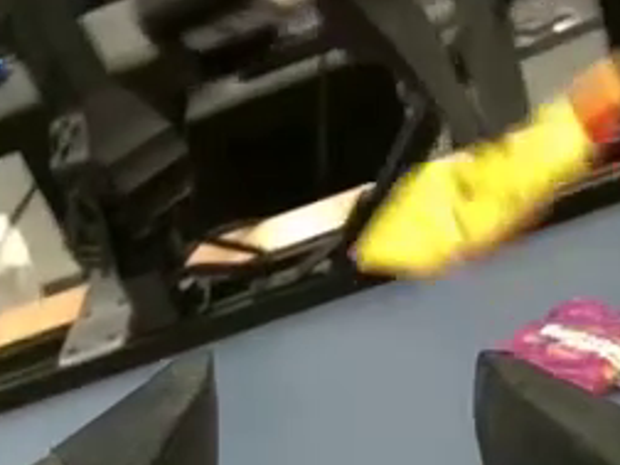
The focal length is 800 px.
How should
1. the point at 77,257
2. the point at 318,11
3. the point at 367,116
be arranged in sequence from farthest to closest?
the point at 367,116 → the point at 77,257 → the point at 318,11

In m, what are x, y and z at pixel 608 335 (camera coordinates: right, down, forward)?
(0.157, 0.055, 0.422)

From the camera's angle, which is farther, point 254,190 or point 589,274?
point 254,190

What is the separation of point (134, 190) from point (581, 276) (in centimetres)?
28.5

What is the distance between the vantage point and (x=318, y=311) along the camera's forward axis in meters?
0.55

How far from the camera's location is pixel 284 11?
0.28m

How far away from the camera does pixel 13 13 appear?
1.569 ft

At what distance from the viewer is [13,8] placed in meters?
0.48

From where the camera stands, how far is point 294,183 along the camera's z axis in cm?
93.4

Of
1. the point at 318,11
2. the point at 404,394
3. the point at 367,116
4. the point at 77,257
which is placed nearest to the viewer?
the point at 318,11

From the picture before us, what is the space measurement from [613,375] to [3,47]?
15.65 inches

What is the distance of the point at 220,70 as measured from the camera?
301 millimetres

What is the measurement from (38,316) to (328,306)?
0.29 meters

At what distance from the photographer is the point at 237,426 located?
0.47 m

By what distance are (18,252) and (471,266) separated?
1.45 metres

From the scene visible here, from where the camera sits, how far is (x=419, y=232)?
0.720ft

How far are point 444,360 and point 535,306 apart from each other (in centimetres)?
6.6

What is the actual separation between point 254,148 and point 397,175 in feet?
1.27

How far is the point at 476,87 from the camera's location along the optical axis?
24.4cm

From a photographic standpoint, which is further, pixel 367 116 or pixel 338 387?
pixel 367 116

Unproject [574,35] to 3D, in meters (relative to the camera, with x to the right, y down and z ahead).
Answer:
(0.736, -0.548, 2.264)

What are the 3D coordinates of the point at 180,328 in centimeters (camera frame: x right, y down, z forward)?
(-9.2, 6.8, 56.3)

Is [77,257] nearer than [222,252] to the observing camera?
Yes
